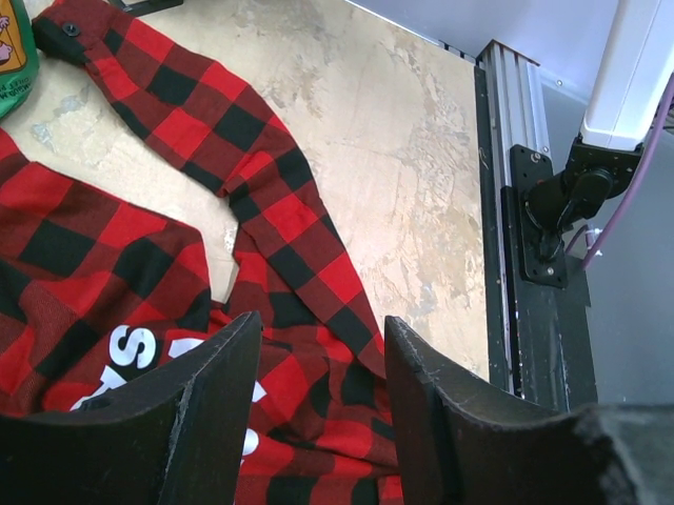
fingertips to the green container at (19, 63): 12.8 in
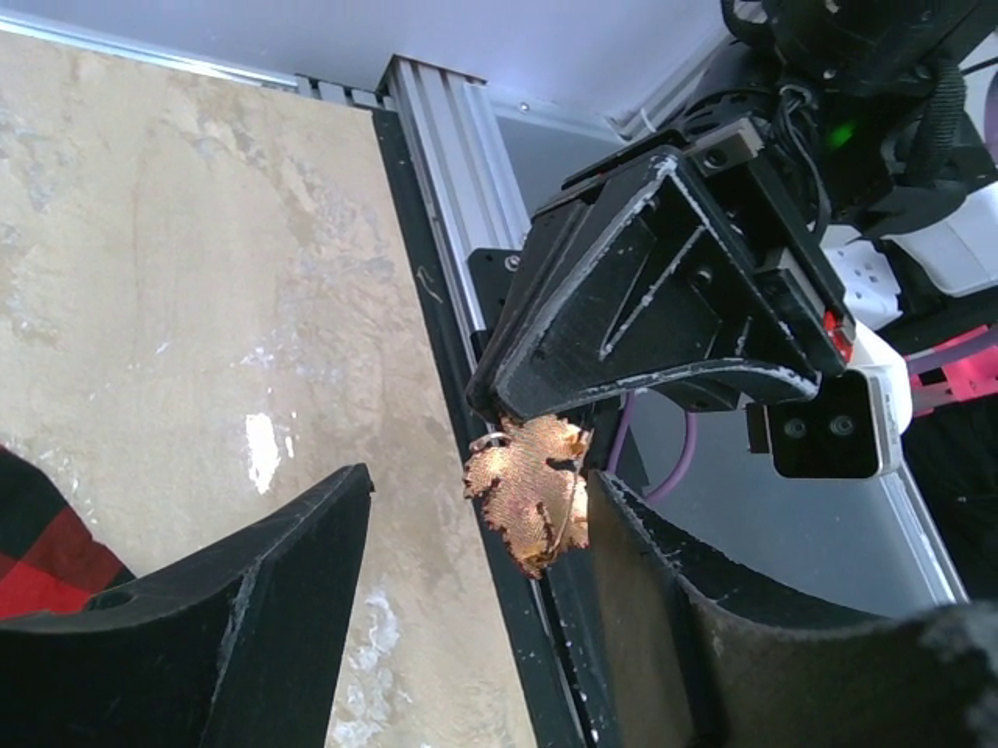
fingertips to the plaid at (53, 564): 9.3 in
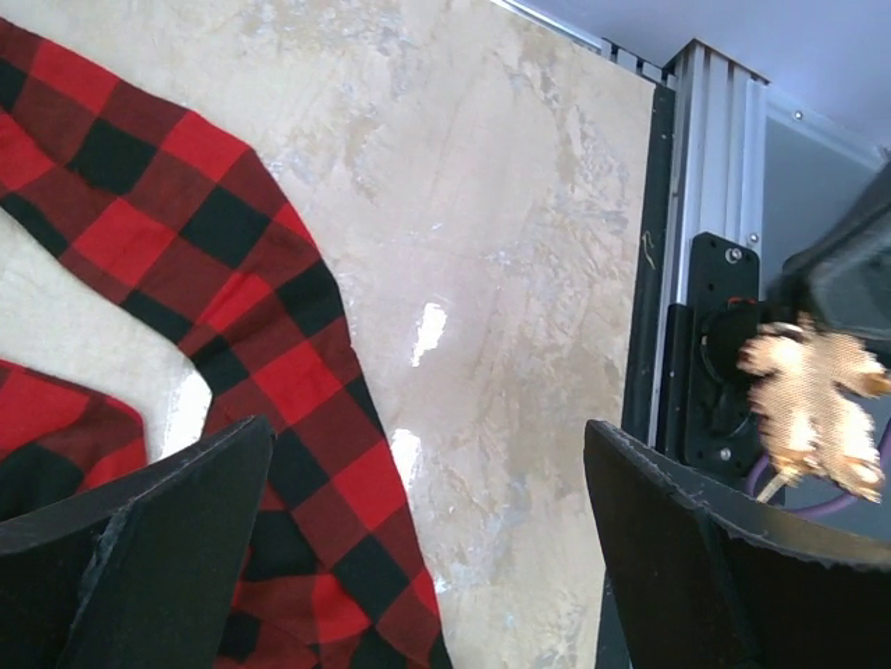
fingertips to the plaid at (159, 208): 9.9 in
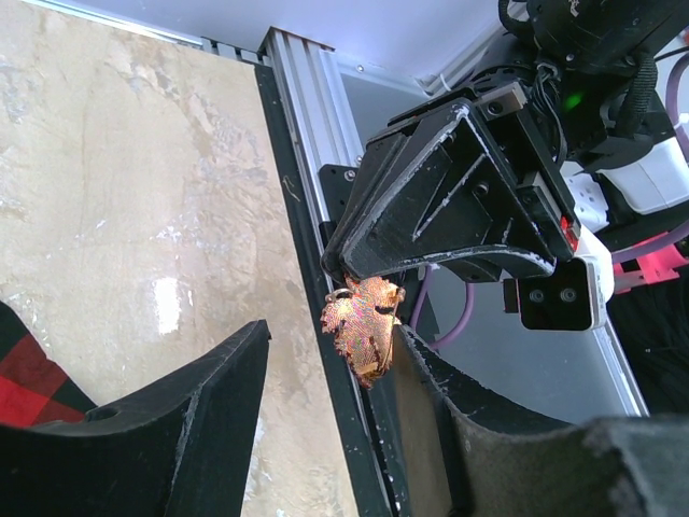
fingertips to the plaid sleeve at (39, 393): 8.9 in
